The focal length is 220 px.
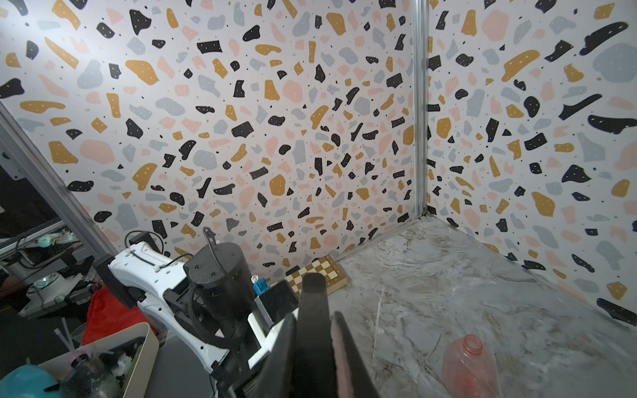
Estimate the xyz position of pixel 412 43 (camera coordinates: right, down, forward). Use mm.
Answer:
(305, -445, 691)

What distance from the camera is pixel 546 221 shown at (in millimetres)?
550

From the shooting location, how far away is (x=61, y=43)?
45.1 centimetres

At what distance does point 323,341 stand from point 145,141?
26.13 inches

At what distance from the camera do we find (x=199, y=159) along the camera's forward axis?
0.612m

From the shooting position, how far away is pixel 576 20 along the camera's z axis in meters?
0.403

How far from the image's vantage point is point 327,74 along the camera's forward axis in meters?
0.653

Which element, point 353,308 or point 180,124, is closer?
point 180,124

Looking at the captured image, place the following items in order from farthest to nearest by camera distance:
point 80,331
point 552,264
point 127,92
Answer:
point 80,331 → point 552,264 → point 127,92

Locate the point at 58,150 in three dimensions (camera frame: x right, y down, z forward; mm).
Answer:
(-572, -98, 498)

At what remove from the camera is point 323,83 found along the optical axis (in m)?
0.659

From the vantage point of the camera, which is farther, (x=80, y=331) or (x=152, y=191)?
(x=80, y=331)

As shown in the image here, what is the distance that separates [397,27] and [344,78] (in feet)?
0.679

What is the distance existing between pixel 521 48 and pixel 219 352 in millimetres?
864

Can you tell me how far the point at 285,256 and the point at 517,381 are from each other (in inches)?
25.10

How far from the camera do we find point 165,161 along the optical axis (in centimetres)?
58.4

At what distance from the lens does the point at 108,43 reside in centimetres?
47.7

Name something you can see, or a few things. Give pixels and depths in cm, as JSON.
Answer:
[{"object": "bin", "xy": [104, 361], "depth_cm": 60.3}]
